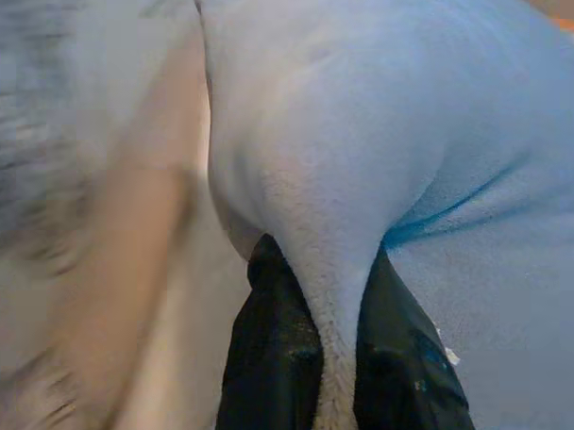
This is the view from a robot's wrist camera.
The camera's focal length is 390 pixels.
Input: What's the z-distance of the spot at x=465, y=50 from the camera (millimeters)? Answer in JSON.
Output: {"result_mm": 97}
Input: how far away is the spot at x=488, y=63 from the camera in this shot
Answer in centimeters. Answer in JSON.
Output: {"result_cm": 9.8}
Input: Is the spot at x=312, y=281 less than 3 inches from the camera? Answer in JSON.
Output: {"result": true}
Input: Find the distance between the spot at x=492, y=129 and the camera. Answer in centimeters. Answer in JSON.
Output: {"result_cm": 9.7}
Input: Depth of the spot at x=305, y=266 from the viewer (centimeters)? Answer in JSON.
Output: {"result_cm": 6.2}
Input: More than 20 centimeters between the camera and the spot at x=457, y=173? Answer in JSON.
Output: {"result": false}
